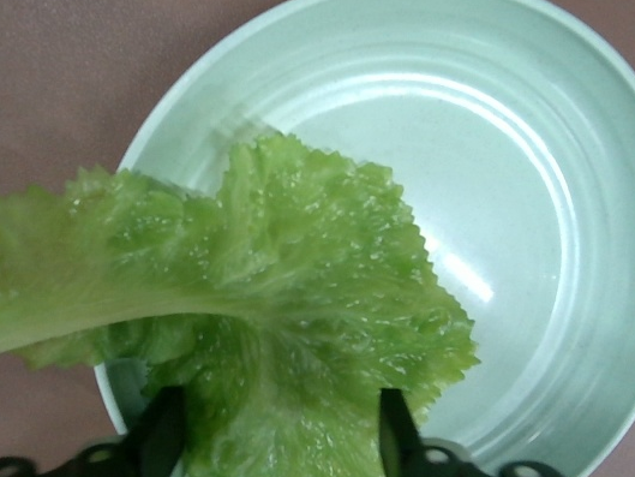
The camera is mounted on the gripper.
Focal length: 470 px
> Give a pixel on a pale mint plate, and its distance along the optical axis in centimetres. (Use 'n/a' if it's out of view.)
x=546, y=196, 16.5cm
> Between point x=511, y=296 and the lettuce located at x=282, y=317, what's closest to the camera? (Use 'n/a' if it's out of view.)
lettuce located at x=282, y=317
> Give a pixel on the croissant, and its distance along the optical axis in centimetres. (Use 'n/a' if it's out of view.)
n/a
